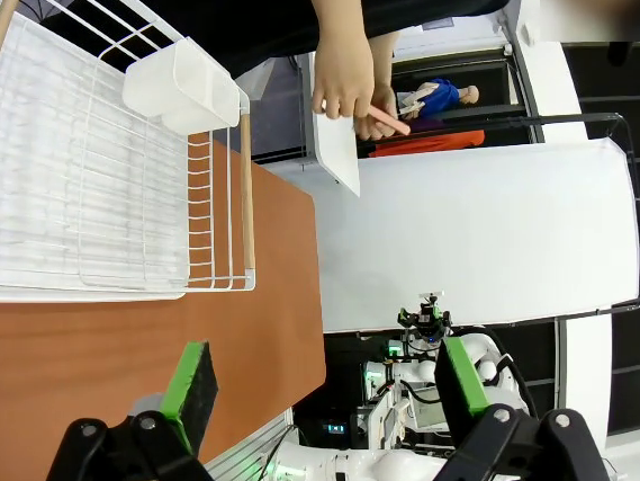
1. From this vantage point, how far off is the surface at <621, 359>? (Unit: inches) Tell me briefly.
The surface at <621, 359> lies at roughly 119.9 inches from the camera.
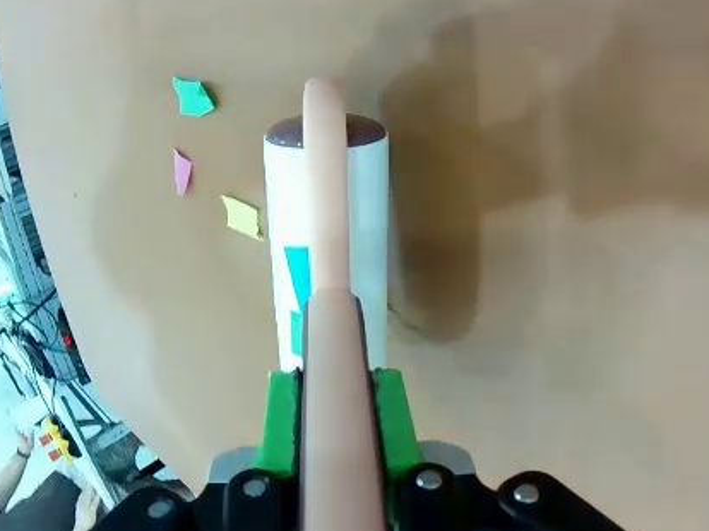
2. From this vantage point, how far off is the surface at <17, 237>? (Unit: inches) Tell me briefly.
The surface at <17, 237> lies at roughly 58.1 inches from the camera.
